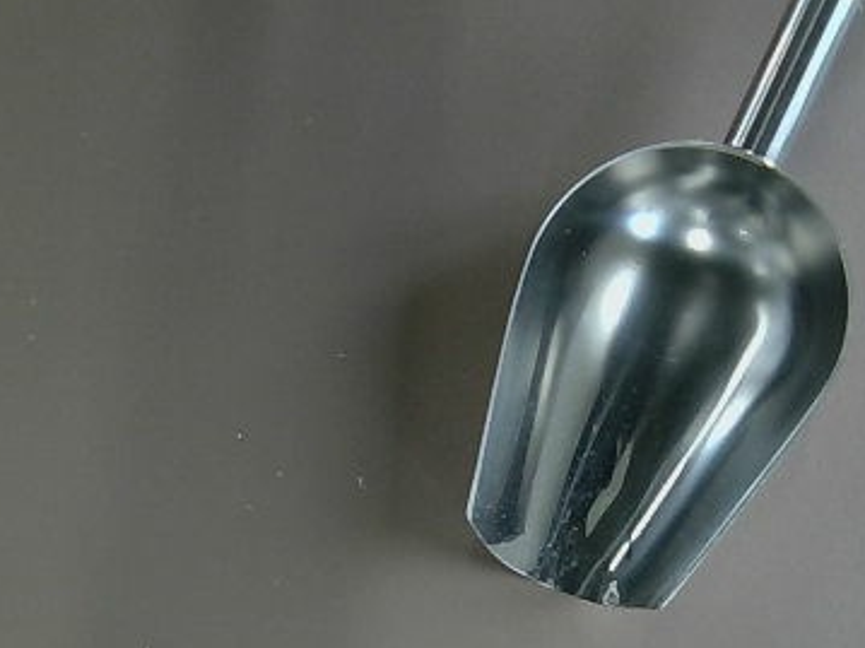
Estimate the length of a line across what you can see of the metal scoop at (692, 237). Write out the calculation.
Physical span ≈ 8.5 cm
Edge pixels: (560, 204), (843, 275)
Span in pixels = √((843 - 560)² + (275 - 204)²) = 292 px
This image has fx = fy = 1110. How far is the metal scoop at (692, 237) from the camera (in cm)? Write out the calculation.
Depth = focal length · physical span / span in pixels = 1110 · 8.5 / 292 = 32.3 cm
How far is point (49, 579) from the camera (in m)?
0.380
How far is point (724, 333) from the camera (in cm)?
34.5
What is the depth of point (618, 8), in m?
0.365
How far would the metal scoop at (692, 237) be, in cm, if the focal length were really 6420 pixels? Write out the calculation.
Depth = focal length · physical span / span in pixels = 6420 · 8.5 / 292 = 186.9 cm
